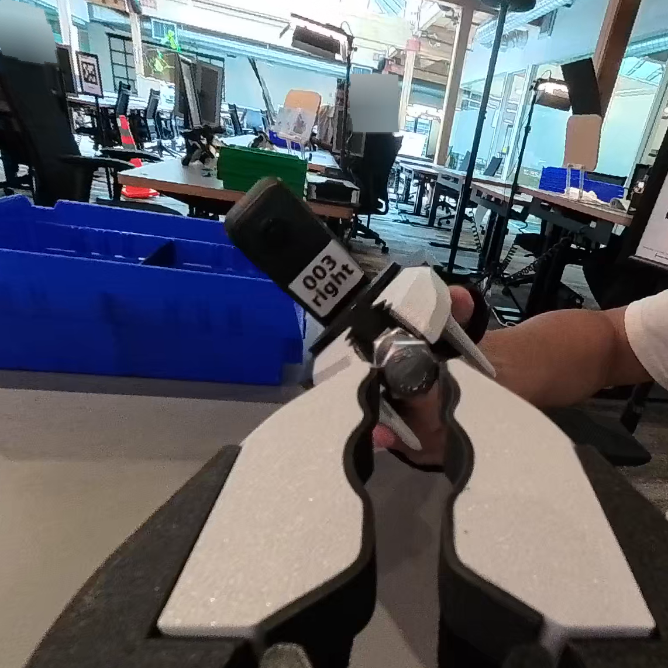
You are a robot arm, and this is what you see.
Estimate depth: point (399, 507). Somewhere near 30.2 cm.
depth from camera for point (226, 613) About 6.3 cm.
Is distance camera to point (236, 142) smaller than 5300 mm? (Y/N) Y
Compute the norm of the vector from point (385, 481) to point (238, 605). 27.9 cm or so.
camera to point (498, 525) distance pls Looks like 7.0 cm.
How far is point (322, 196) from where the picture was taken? The camera is 184.1 cm from point (322, 196).
